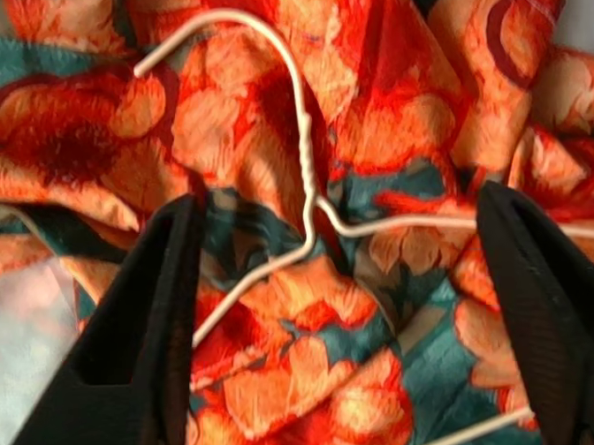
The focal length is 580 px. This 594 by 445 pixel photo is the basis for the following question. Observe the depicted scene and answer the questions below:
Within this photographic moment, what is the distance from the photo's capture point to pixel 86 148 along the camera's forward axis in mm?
243

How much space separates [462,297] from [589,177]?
3.05 inches

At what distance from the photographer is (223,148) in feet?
0.801

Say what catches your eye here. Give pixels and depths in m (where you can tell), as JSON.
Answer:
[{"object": "hanger", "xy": [307, 165]}, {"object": "shirt", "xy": [77, 112], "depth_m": 0.252}]

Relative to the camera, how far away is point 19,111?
0.790 ft

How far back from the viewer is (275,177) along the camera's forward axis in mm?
247

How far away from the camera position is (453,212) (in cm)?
25.1

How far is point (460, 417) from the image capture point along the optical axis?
0.824ft

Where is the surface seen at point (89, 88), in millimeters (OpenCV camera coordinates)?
(-92, -59, 252)

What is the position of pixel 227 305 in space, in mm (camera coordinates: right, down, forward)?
(-32, 37, 256)

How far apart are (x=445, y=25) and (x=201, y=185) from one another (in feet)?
0.409

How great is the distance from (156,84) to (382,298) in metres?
0.140

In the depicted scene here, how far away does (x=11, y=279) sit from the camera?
0.260m

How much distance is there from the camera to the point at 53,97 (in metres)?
0.246

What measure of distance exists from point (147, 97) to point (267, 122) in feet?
0.192
